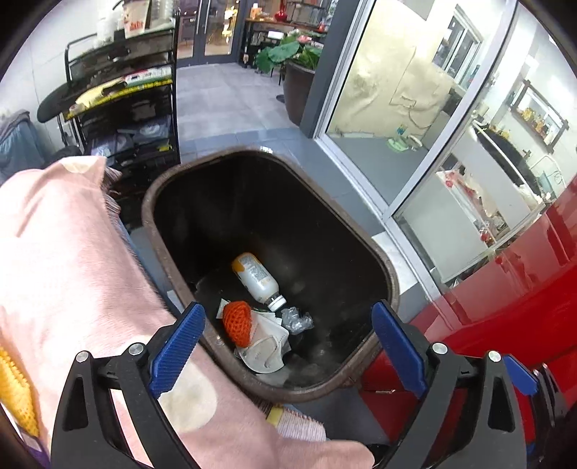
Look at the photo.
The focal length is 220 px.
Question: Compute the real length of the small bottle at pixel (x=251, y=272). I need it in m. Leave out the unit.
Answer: 0.142

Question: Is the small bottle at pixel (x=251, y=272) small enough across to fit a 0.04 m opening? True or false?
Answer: false

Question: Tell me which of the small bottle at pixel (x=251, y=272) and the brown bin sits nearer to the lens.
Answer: brown bin

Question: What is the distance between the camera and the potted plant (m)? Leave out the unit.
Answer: 1.493

